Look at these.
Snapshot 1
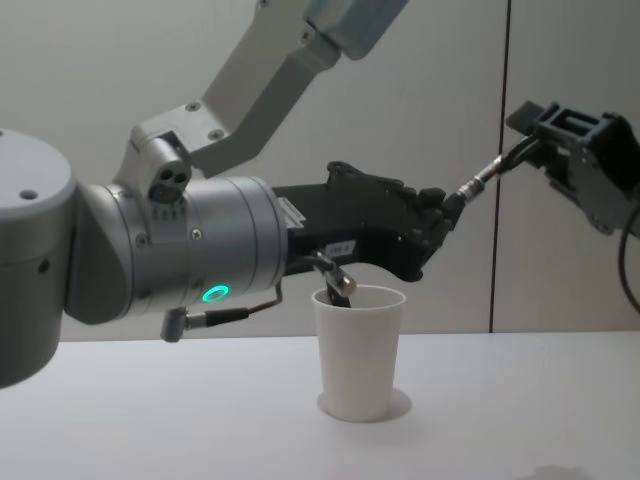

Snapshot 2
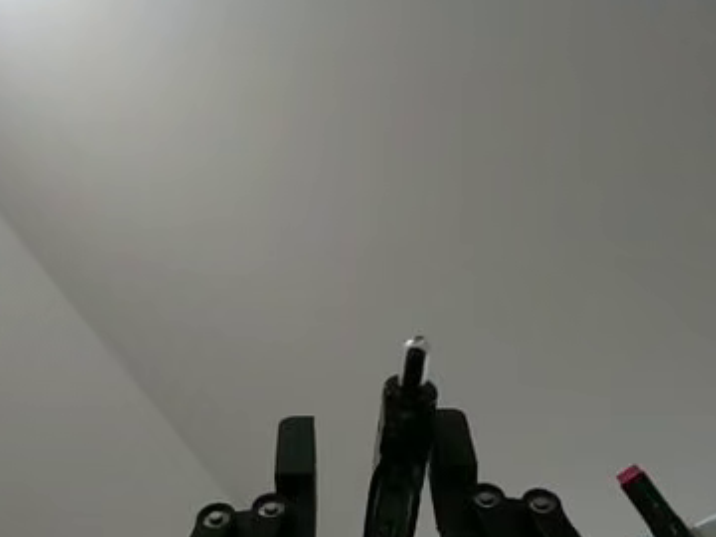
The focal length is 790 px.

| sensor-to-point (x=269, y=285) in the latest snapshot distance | 0.738 m. |
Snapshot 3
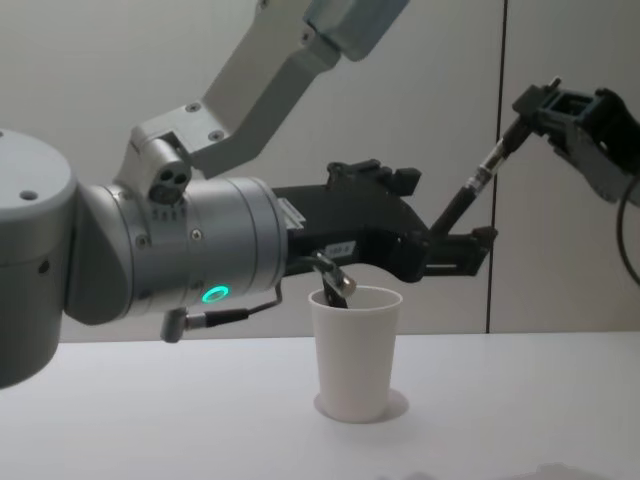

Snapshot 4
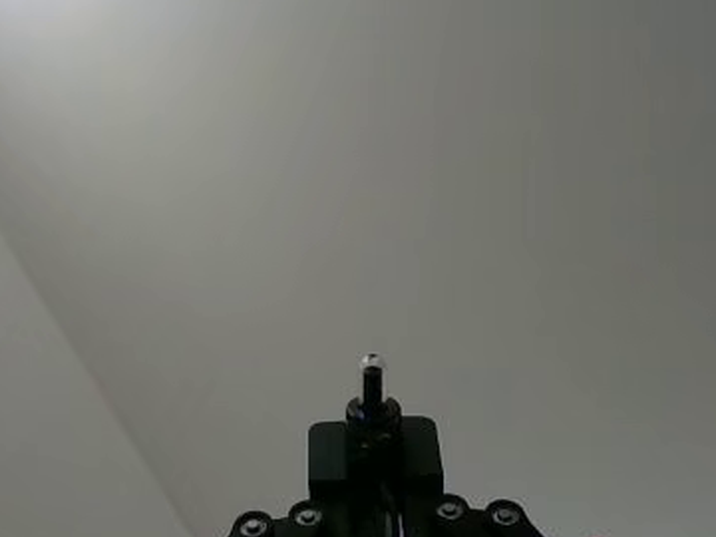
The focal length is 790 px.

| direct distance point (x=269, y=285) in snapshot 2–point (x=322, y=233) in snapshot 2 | 0.100 m. |
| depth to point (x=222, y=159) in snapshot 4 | 0.674 m. |
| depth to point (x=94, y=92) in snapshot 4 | 0.733 m. |
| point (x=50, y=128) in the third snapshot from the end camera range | 0.810 m. |
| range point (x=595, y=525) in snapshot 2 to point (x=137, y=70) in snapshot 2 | 0.550 m. |
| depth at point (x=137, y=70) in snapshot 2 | 0.692 m. |
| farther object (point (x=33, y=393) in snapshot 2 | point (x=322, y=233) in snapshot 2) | Point (x=33, y=393) in snapshot 2. |
